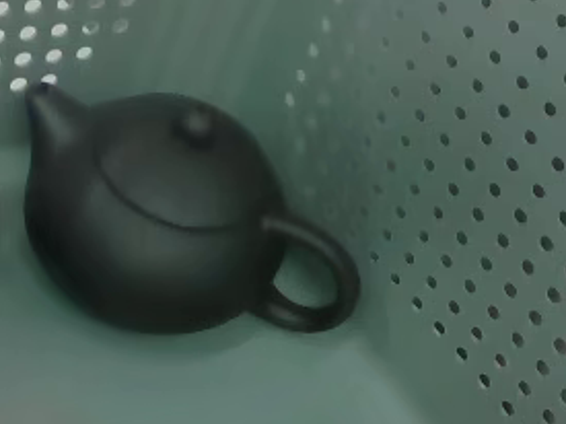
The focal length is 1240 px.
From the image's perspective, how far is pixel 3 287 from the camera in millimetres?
376

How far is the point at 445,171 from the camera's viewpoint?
0.361m

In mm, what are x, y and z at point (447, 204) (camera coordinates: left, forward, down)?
(-47, 363, -2)

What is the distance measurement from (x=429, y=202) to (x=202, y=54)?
0.092 m

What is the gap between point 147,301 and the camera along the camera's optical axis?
367mm

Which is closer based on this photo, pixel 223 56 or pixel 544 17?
pixel 544 17

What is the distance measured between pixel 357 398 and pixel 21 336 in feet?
0.353

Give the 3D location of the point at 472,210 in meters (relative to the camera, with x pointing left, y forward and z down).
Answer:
(-0.053, 0.357, 0.000)

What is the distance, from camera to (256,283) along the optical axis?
385mm

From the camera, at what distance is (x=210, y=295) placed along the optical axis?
0.372 m

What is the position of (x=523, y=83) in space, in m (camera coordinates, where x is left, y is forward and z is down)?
(-0.063, 0.335, -0.034)

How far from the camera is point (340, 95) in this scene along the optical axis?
385 millimetres

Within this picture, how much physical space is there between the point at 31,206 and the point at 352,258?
0.103 meters

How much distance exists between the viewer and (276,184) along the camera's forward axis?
0.396m

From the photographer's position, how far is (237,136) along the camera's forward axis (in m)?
0.387

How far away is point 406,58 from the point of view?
360 mm

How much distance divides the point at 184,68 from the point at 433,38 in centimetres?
9.4

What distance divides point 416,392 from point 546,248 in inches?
3.02

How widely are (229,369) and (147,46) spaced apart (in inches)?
4.19

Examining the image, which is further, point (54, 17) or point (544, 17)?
point (54, 17)

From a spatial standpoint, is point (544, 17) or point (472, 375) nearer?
point (544, 17)
